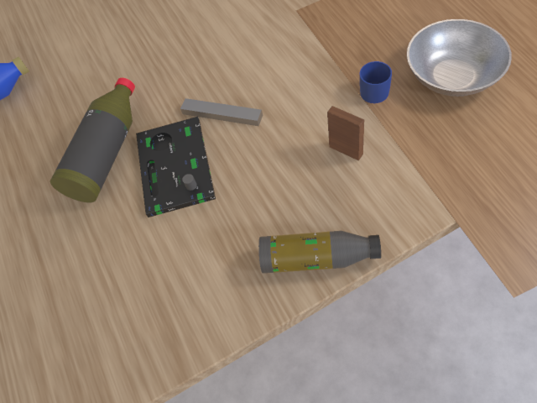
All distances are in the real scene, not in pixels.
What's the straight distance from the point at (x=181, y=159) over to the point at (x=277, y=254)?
about 9 inches
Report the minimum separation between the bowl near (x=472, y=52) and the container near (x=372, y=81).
about 1 inch
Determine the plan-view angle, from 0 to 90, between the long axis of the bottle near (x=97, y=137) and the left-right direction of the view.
about 76 deg
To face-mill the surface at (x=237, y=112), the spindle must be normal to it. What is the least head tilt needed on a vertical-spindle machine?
about 0 deg
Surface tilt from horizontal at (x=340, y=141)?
about 90 deg
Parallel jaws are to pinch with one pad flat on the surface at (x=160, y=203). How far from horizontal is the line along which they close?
about 90 deg
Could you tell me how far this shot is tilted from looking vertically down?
about 31 deg
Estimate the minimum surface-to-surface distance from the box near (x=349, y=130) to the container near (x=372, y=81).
about 3 inches
